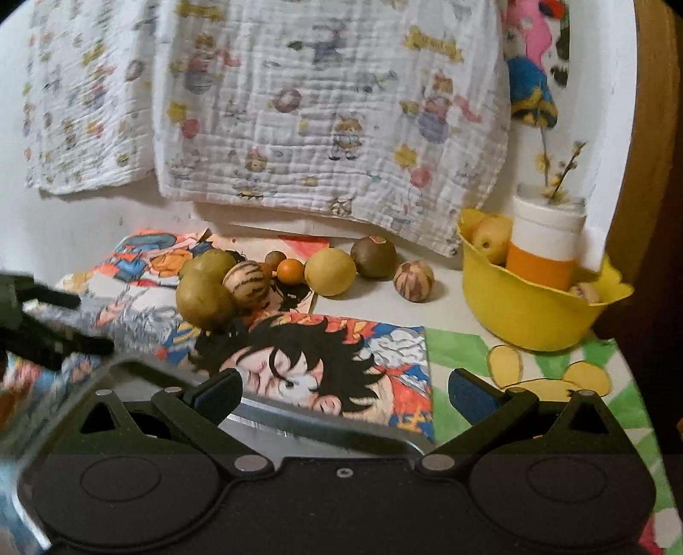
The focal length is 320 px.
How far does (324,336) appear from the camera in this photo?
0.319m

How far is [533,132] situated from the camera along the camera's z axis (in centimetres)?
32.8

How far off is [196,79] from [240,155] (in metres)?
0.128

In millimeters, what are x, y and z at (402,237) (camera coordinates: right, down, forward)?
(81, -80, 443)

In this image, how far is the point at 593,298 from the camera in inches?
10.27

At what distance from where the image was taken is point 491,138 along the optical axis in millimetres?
321

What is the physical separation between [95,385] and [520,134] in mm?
555

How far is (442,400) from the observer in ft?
0.836

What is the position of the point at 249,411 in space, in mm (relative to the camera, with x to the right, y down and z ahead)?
(-73, 89, 225)

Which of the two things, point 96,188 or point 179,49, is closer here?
point 179,49

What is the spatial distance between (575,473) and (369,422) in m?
0.188

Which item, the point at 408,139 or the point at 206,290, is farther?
the point at 408,139

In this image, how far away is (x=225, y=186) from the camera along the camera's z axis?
0.395 meters

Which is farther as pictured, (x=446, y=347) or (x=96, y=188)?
(x=96, y=188)

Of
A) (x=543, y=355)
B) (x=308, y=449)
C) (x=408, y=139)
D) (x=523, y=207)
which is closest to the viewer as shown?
(x=308, y=449)

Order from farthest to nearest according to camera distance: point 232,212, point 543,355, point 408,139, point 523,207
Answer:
point 232,212 → point 408,139 → point 543,355 → point 523,207

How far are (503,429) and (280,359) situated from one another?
0.807 ft

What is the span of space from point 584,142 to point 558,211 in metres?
0.210

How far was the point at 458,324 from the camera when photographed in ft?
1.153

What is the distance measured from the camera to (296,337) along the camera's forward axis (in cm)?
31.5

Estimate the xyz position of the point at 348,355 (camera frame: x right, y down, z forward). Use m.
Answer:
(0.003, 0.059, 0.301)

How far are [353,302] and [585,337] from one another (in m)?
0.300

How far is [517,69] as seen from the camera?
285 mm
